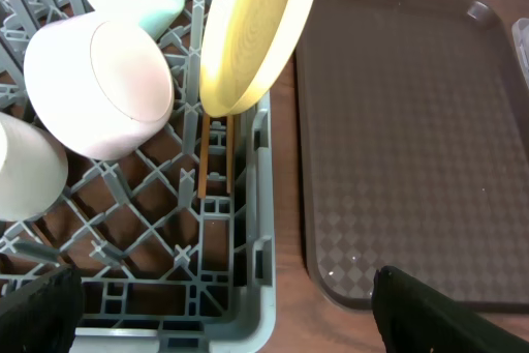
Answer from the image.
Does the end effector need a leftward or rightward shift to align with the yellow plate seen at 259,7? right
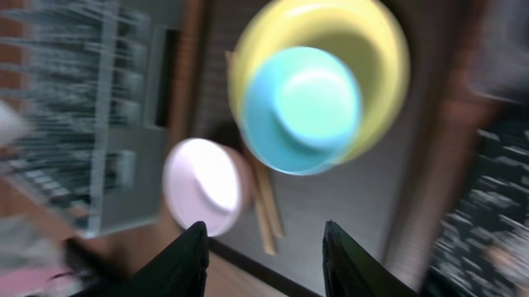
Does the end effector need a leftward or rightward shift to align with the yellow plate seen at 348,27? right
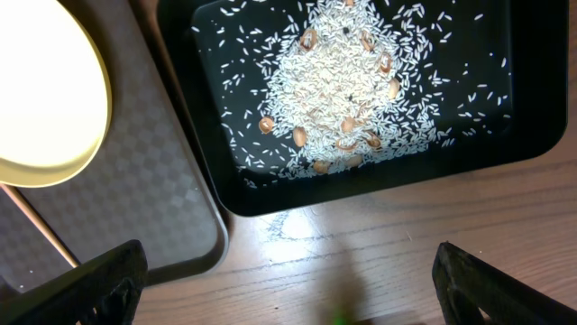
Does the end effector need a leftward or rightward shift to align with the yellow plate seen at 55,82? left
